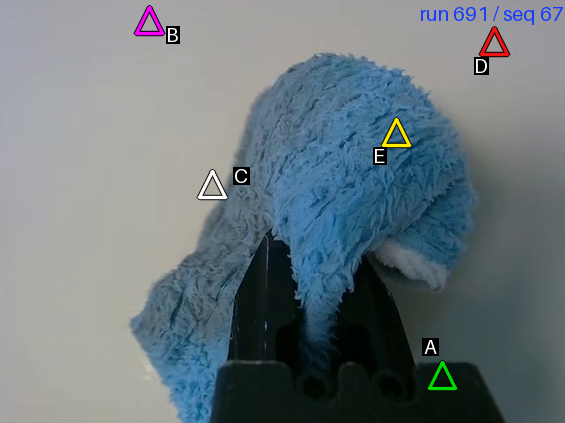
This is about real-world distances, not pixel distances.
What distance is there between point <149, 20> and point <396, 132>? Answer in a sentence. It comes to 0.19 m.
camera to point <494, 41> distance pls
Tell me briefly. 0.15 m, roughly.
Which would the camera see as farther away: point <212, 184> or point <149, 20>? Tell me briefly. point <149, 20>
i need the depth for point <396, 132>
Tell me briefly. 0.09 m or so.
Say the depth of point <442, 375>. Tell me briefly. Approximately 0.06 m.
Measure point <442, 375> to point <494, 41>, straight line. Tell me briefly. ~0.16 m
